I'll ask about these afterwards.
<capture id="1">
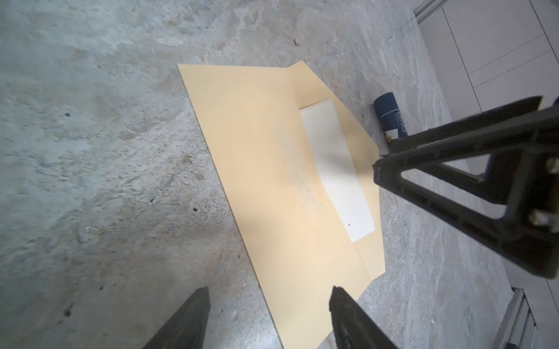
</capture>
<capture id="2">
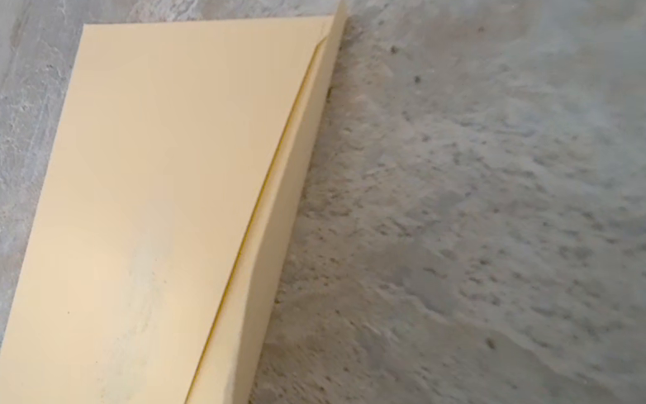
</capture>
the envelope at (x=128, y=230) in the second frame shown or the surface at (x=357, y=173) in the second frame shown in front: The surface at (x=357, y=173) in the second frame shown
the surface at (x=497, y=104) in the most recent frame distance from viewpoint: 12.4 centimeters
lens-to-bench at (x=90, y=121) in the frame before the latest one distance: 10.8 centimeters
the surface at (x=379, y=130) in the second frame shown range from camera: 13.5 centimeters
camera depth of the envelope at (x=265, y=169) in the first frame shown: 16.0 centimeters
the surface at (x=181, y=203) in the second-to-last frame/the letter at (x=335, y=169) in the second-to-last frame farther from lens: The letter at (x=335, y=169) in the second-to-last frame
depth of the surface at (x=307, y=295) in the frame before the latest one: 15.3 centimeters
